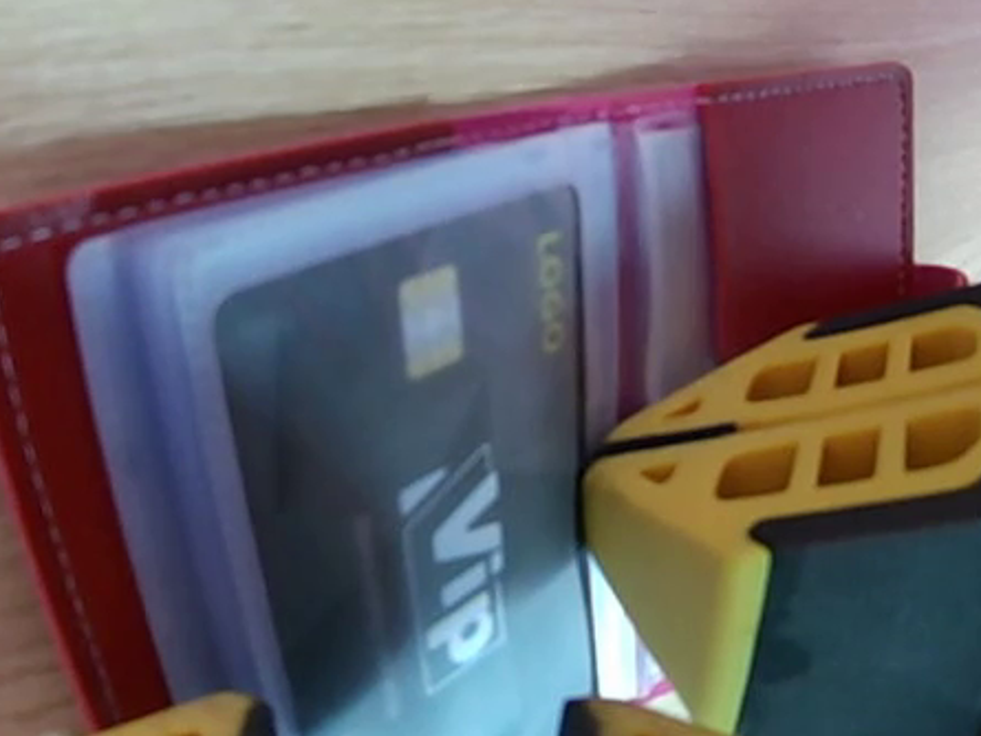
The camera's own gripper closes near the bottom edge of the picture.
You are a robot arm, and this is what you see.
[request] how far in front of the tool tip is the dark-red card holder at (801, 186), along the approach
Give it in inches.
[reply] 3.0 inches
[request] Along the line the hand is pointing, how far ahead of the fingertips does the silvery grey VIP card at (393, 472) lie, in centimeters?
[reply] 2.3 centimeters
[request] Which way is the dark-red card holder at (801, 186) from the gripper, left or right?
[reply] Right
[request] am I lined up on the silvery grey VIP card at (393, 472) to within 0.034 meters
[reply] Yes
